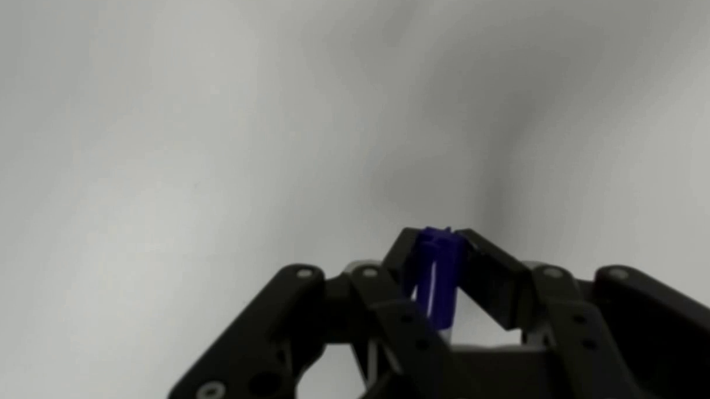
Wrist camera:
> Does the gap between the lens and point [494, 224] exceed 20 in?
no
> Estimate the camera's range to point [575, 375]. Report lengths in inches. Roughly is fine.
3
> How much distance lies between point [52, 329] and point [575, 375], point to point (inches)? Roughly is fine.
12
> How do point [605, 24] and point [650, 240] compare, which is closer to the camera?
point [605, 24]
> I want to know how far point [473, 62] is from the camera. Report lengths in inches. Roughly is fine.
9
> Point [52, 329] is less than 5.1 in from camera, true?
no
> How far is point [52, 217] from me, looking through this camera (inches)? Roughly is fine.
10
> What's the distance between point [494, 224] and point [52, 217] (inches)? Roughly is fine.
10
